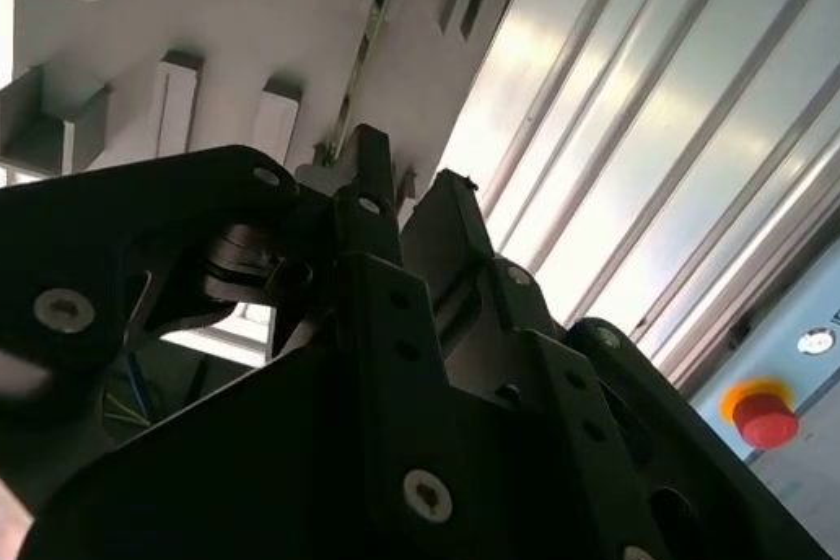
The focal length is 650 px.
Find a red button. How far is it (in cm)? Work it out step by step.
Pixel: (764, 420)
Edges: (745, 397), (782, 444)
Span in the image = sqrt((782 - 745)^2 + (444 - 397)^2) = 60 px
Real span: about 3.0 cm
Distance from the camera = focal length * real span / span in the image = 650 * 3.0 / 60 = 32.5 cm
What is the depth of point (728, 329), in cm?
36.6
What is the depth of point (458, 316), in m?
0.13
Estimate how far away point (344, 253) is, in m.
0.10
